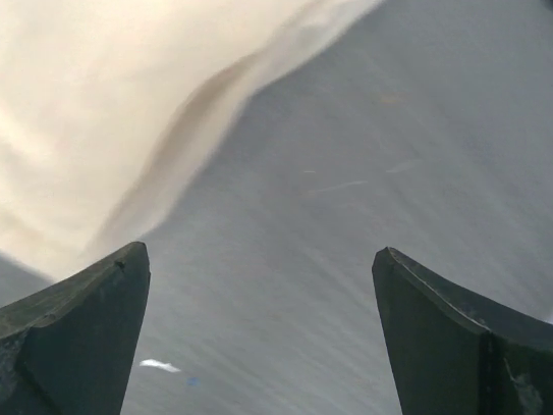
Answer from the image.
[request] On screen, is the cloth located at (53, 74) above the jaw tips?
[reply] yes
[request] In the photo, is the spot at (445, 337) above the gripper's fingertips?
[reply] no
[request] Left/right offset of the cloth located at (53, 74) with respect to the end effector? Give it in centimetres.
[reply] left: 12.5
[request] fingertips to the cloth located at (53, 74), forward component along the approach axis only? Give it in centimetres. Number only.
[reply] 14.6
